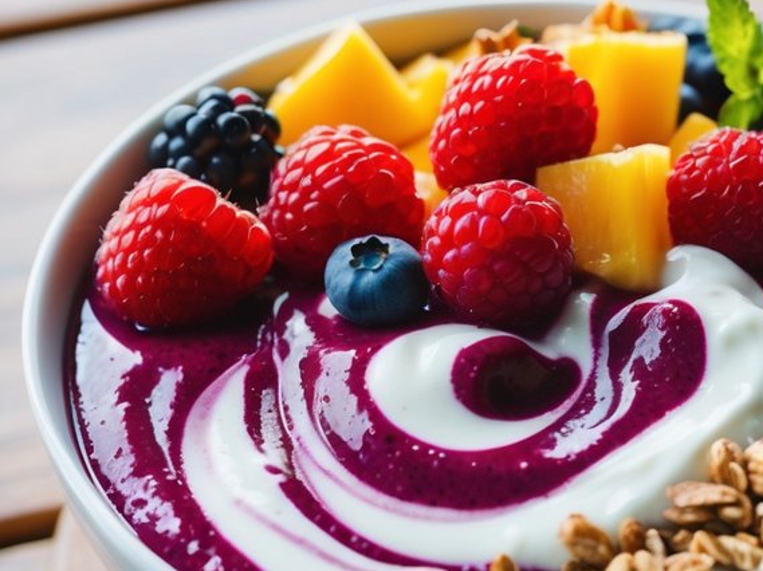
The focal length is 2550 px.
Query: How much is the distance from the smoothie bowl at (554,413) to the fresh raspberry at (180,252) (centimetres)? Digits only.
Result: 6.3
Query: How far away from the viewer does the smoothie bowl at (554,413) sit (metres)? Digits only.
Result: 0.388
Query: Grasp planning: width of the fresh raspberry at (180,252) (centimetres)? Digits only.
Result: 2.5
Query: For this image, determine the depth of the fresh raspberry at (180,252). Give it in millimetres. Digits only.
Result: 391
